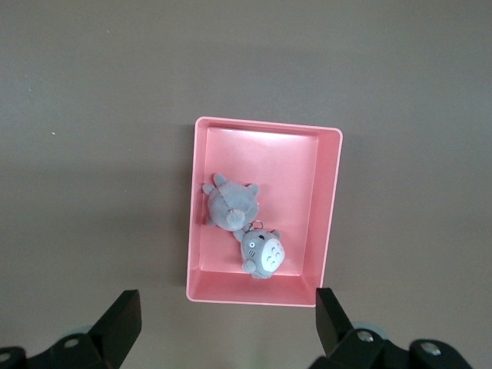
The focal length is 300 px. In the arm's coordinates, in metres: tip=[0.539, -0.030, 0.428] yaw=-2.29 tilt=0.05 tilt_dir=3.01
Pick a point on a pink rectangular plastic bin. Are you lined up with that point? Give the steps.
Pink rectangular plastic bin: pixel (290, 161)
Where the gripper would land: (233, 185)
Error right in the picture ≈ 0.113 m
Error up in the picture ≈ 0.039 m
Picture right, in the arm's axes = (cos(yaw), sin(yaw)) = (cos(-2.29), sin(-2.29)) = (-0.659, -0.752)
Picture up, in the arm's axes = (-sin(yaw), cos(yaw)) = (0.752, -0.659)
Move = error right · picture right + error up · picture up = 0.113 · (-0.659, -0.752) + 0.039 · (0.752, -0.659) = (-0.045, -0.111) m
Goal = tip + move = (0.539, -0.030) + (-0.045, -0.111) = (0.494, -0.141) m
Distance to move = √((-0.045)² + (-0.111)²) = 0.120 m
Lined up (within 0.02 m)? 0.120 ≥ 0.02, so no
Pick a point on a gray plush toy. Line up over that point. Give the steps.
Gray plush toy: pixel (233, 203)
Where the gripper would land: (233, 185)
Error right in the picture ≈ -0.001 m
Error up in the picture ≈ -0.028 m
Picture right, in the arm's axes = (cos(yaw), sin(yaw)) = (cos(-2.29), sin(-2.29)) = (-0.659, -0.752)
Picture up, in the arm's axes = (-sin(yaw), cos(yaw)) = (0.752, -0.659)
Move = error right · picture right + error up · picture up = -0.001 · (-0.659, -0.752) + (-0.028) · (0.752, -0.659) = (-0.020, 0.019) m
Goal = tip + move = (0.539, -0.030) + (-0.020, 0.019) = (0.519, -0.011) m
Distance to move = √((-0.020)² + 0.019²) = 0.028 m
Already lined up (within 0.02 m)? 0.028 ≥ 0.02, so no
